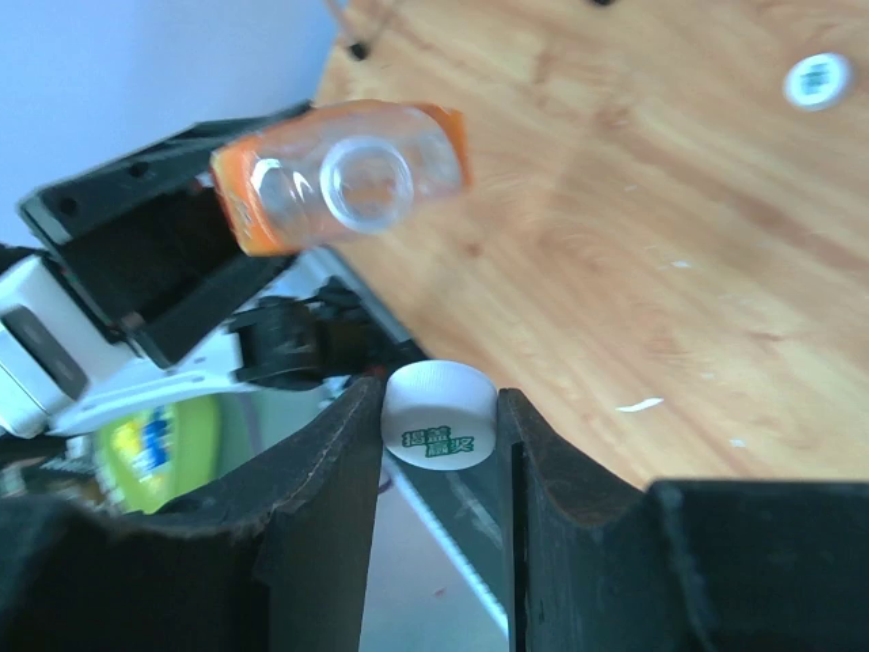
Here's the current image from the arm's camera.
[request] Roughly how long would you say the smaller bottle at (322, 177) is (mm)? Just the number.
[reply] 102
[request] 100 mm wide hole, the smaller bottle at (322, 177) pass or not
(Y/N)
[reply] Y
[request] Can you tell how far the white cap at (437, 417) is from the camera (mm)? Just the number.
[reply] 138
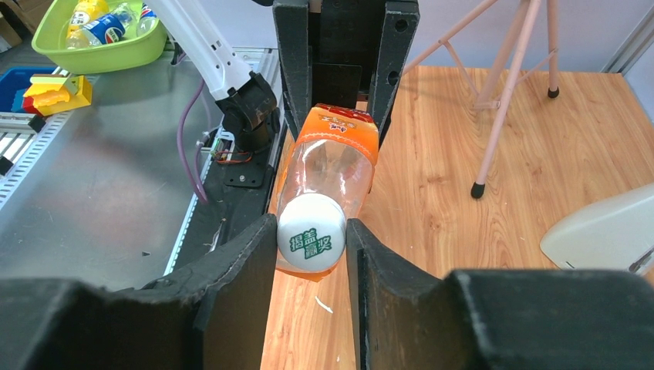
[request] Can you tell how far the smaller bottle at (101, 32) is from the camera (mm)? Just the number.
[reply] 791
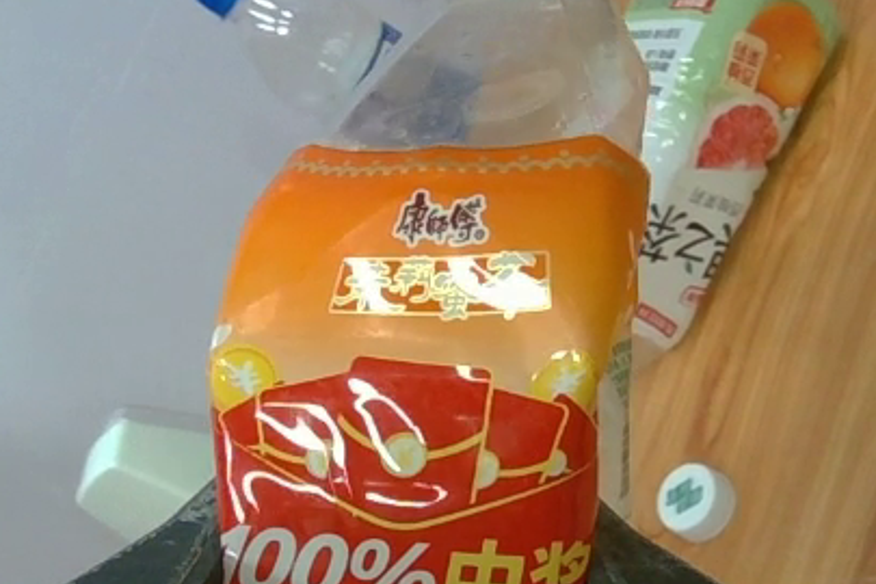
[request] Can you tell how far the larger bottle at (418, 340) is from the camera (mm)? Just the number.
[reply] 98
